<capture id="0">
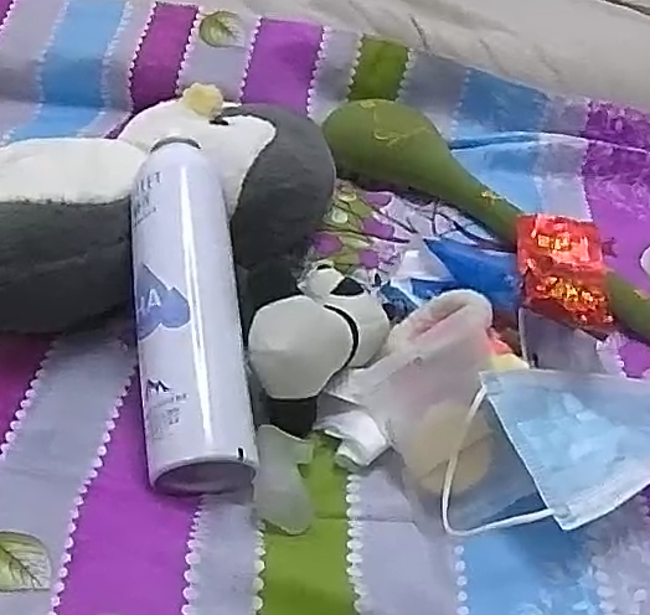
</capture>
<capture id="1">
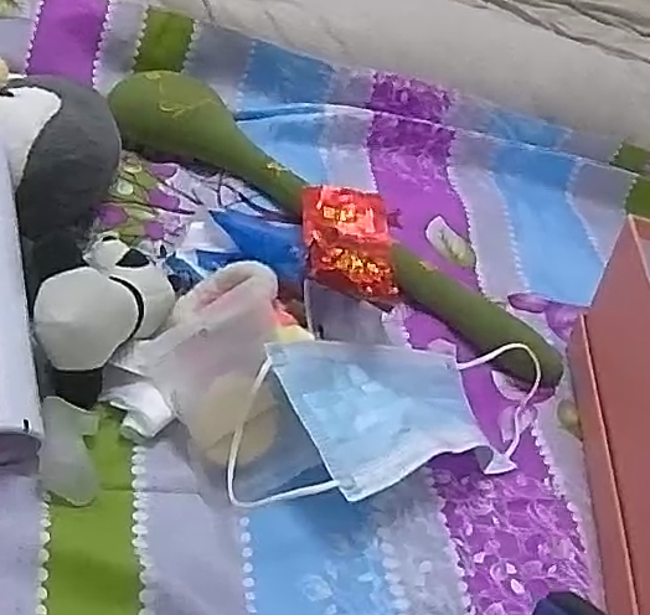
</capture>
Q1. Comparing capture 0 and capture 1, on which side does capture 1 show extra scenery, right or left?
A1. Right

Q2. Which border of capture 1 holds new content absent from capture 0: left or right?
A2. Right

